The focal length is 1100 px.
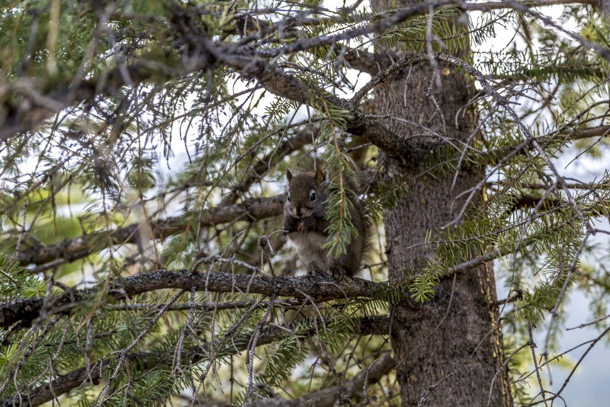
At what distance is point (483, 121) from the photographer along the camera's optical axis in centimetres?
303

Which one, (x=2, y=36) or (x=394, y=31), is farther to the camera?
(x=394, y=31)

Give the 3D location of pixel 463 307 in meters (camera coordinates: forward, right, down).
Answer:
(4.68, 0.67, 0.44)

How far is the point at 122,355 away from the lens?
3182 millimetres

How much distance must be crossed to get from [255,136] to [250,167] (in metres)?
0.29

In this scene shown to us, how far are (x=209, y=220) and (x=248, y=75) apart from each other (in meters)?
3.09

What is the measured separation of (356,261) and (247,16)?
2.54 meters

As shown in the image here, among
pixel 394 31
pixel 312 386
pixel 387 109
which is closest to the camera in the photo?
pixel 394 31

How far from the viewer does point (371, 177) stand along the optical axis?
5430mm

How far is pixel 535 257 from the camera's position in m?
4.84

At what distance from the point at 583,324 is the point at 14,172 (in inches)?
87.5

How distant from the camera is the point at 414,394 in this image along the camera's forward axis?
4.61 metres

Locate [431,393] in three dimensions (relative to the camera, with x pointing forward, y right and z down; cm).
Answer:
(446, 51, 77)

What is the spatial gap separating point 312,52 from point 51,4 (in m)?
2.14

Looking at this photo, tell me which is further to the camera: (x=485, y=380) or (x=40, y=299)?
(x=485, y=380)

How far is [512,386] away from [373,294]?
1.16m

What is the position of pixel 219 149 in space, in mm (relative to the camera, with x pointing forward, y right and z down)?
(3510, -274, -172)

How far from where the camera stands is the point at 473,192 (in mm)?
2814

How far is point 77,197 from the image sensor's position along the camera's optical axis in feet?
25.8

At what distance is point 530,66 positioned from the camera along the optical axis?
4.48m

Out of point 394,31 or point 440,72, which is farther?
point 440,72

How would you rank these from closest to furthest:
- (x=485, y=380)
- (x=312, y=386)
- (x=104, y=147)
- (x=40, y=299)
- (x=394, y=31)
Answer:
(x=104, y=147) < (x=40, y=299) < (x=394, y=31) < (x=485, y=380) < (x=312, y=386)

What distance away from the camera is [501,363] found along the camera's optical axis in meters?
4.62
